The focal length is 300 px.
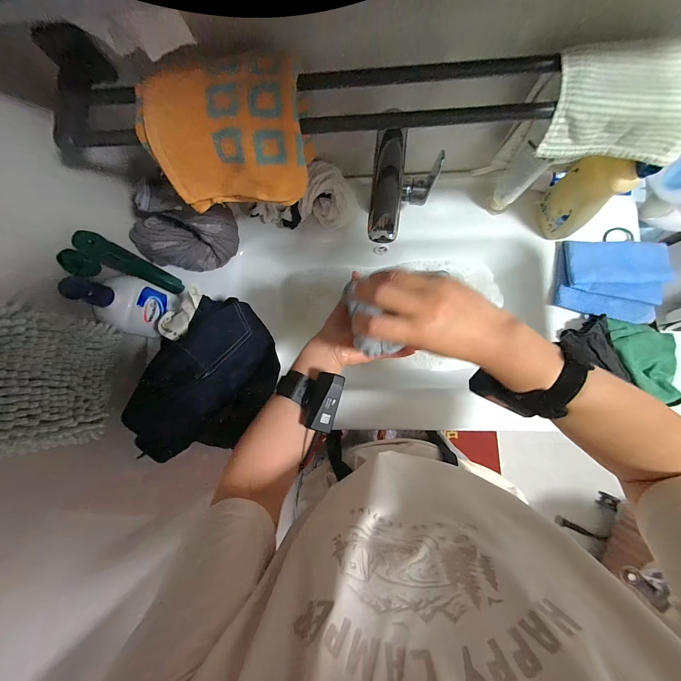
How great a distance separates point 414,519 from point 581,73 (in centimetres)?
45.5

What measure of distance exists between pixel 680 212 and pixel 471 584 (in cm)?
79.1

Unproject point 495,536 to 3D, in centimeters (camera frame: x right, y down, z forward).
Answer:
(12.4, 15.6, 23.8)

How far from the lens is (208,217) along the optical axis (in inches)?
19.40

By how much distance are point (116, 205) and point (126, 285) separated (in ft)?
0.530

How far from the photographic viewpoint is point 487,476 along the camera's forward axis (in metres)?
0.456

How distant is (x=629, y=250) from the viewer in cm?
50.9

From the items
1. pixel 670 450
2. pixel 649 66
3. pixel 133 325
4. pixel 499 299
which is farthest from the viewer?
pixel 499 299

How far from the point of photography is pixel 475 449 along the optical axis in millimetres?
1211

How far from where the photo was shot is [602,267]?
495 millimetres

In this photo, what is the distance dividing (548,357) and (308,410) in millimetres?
251

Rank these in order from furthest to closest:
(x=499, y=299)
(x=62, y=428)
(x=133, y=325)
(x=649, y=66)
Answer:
(x=499, y=299), (x=133, y=325), (x=62, y=428), (x=649, y=66)

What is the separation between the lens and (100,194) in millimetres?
467

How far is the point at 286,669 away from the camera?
0.524ft

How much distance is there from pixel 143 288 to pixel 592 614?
597 mm

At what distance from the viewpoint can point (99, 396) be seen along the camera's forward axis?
395 mm

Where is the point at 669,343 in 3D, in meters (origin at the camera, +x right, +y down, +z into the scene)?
(0.516, 0.005, 0.467)

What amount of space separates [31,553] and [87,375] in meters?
0.204

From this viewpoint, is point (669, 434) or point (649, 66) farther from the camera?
point (649, 66)

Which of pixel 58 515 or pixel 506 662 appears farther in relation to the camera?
pixel 58 515

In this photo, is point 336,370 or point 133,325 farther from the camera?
point 133,325

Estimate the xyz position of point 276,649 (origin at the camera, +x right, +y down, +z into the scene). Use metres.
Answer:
(-0.036, 0.174, 0.167)

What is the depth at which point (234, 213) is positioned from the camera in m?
0.528
